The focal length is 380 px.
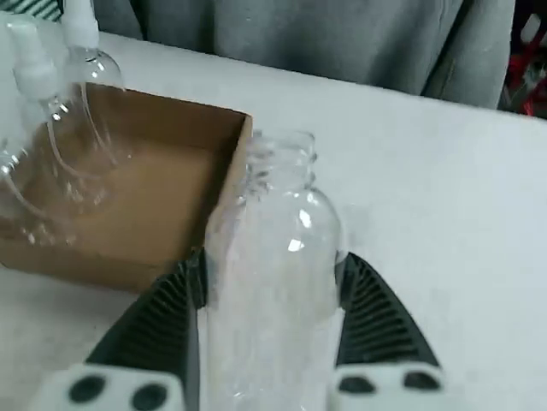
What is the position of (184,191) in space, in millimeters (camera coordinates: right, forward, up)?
(-89, 340, 13)

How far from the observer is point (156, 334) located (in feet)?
0.295

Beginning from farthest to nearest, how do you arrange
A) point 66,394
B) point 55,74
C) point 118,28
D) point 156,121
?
1. point 118,28
2. point 156,121
3. point 55,74
4. point 66,394

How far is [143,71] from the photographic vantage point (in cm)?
42.6

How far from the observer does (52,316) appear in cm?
26.1

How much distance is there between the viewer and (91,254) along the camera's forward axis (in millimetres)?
241

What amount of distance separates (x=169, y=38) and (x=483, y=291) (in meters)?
0.461

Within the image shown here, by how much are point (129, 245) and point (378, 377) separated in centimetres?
26.3

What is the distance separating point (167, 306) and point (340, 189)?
280 millimetres

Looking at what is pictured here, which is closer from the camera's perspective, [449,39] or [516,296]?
[516,296]

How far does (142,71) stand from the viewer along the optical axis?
42.6 cm

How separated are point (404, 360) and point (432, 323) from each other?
23.4 centimetres

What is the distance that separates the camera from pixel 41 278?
279 mm

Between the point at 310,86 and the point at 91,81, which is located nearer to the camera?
the point at 91,81

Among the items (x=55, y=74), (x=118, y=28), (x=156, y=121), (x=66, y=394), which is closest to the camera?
(x=66, y=394)

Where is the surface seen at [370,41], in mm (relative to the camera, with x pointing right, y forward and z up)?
(109, 491, 208)

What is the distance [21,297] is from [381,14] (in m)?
0.463

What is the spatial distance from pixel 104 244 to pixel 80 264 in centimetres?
4.6

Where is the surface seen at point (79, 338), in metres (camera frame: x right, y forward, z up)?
(-0.134, 0.253, -0.087)

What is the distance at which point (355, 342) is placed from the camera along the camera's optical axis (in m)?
0.091

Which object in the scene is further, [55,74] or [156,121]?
[156,121]

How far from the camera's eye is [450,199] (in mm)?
375

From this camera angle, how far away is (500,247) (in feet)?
1.137
